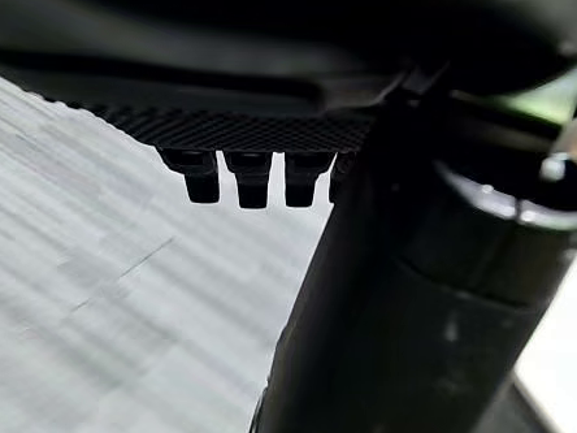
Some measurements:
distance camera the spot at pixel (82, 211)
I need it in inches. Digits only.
36.0
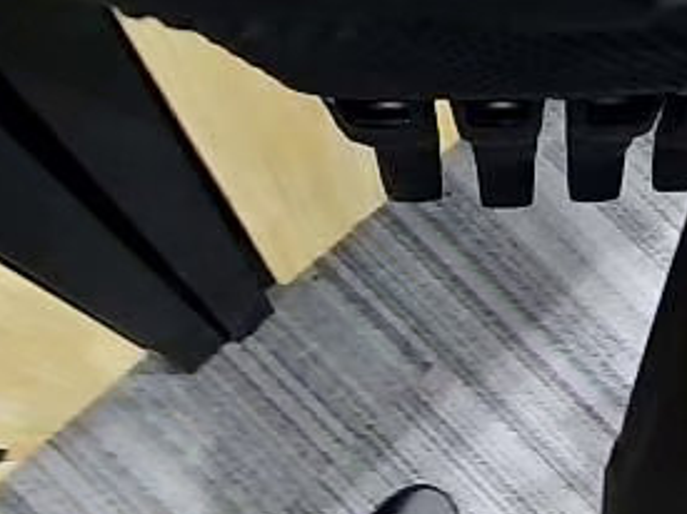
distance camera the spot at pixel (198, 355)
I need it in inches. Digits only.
25.4
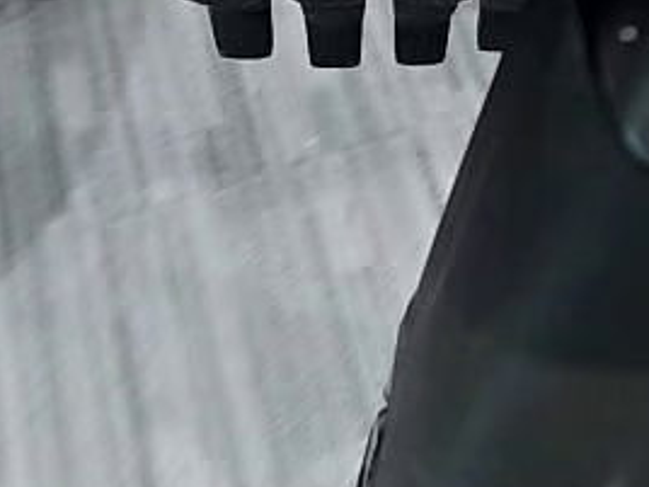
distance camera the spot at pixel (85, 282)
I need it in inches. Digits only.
26.9
